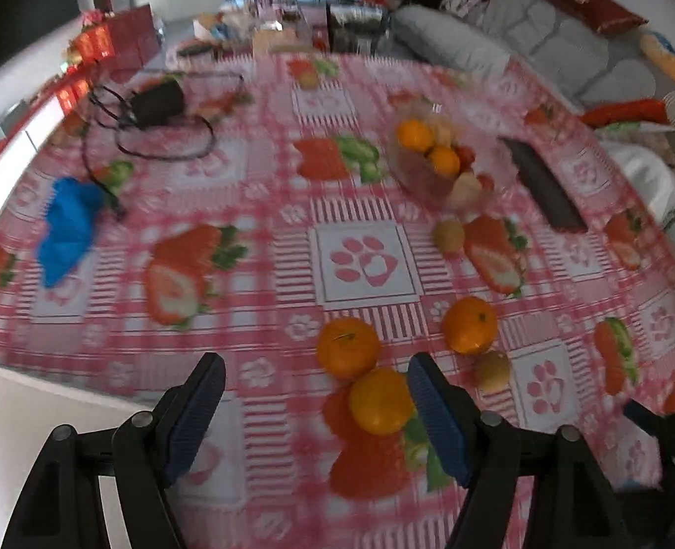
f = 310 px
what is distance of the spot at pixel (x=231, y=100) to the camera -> About 33.1 cm.
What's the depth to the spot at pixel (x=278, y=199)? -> About 24.2 cm.
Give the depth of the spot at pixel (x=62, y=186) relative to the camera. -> About 20.1 cm.
